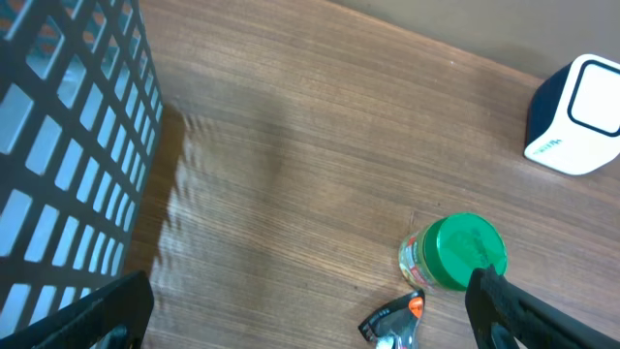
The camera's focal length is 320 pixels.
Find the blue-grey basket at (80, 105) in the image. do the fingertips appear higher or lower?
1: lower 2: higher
1: lower
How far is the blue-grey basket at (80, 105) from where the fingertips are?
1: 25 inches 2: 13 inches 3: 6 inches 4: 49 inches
3: 6 inches
